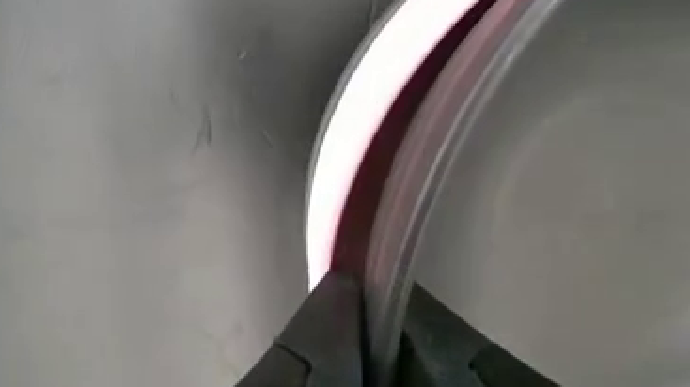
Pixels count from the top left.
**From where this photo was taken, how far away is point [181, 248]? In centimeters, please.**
21 centimeters.

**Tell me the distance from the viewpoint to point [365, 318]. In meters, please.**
It's roughly 0.09 meters from the lens.

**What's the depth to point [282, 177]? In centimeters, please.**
Depth: 21 centimeters.

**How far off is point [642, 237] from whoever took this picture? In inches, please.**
Maybe 6 inches.

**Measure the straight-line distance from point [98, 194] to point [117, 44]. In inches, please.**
Best guess: 2 inches.

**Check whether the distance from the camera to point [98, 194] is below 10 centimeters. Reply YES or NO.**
NO

